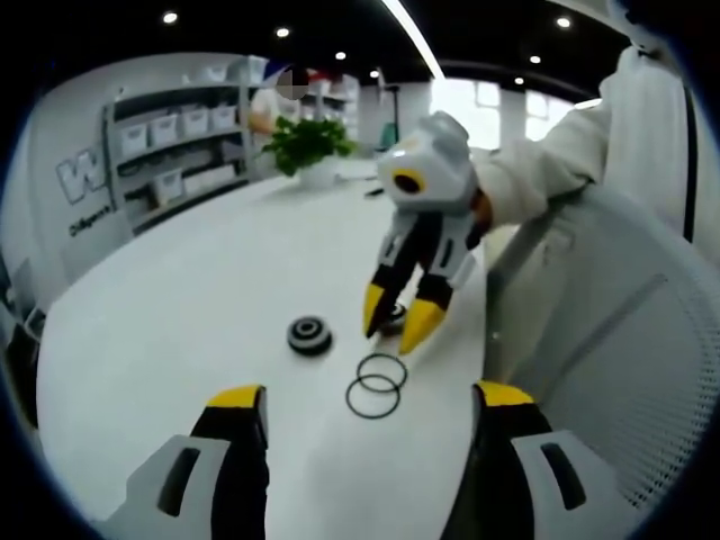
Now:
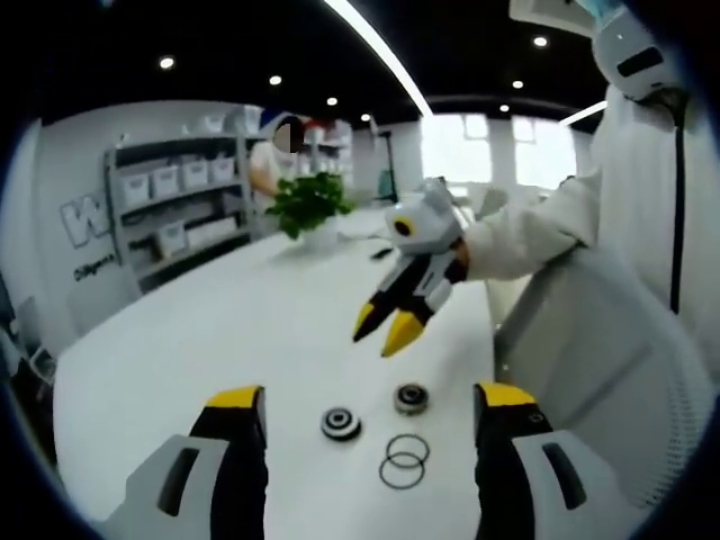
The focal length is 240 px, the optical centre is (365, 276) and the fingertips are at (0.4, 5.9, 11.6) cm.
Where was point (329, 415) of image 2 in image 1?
[296, 324]
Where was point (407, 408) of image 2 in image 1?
[387, 326]
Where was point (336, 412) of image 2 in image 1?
[306, 321]
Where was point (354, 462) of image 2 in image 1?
[321, 383]
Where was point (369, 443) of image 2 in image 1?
[339, 361]
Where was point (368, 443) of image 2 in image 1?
[338, 361]
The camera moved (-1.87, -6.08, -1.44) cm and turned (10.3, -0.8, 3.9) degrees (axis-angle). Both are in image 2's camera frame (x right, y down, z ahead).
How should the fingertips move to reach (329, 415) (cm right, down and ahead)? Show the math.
In image 1: (296, 324)
Lens distortion: too large to triangulate
Depth ≈ 23.3 cm
Right of the camera ≈ -4.0 cm
Down from the camera ≈ 15.4 cm
From the fingertips = (right, down, depth) − fingertips = (-4.0, 15.4, 23.3) − (0.4, 5.9, 11.6) = (-4.4, 9.5, 11.7) cm
If I closed now, would that point be between the fingertips? no
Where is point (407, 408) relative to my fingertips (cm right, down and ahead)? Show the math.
In image 1: (387, 326)
Lens distortion: too large to triangulate
Depth ≈ 23.6 cm
Right of the camera ≈ 4.7 cm
Down from the camera ≈ 14.7 cm
From the fingertips = (right, down, depth) − fingertips = (4.7, 14.7, 23.6) − (0.4, 5.9, 11.6) = (4.3, 8.8, 12.0) cm
If I closed now, would that point be between the fingertips? no
